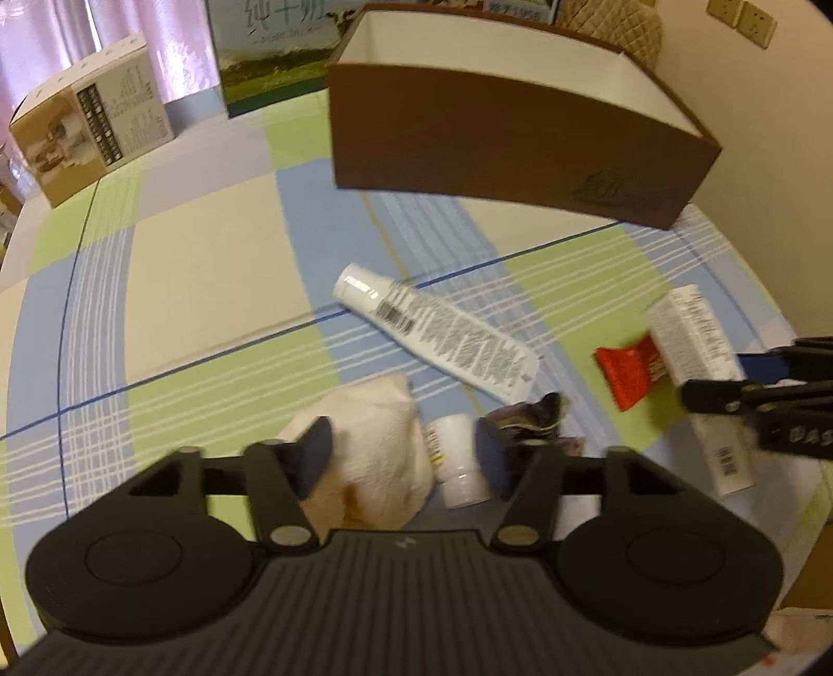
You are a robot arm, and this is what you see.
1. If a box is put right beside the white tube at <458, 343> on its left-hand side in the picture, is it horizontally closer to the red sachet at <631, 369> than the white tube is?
No.
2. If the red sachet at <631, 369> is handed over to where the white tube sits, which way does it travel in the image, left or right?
Left.
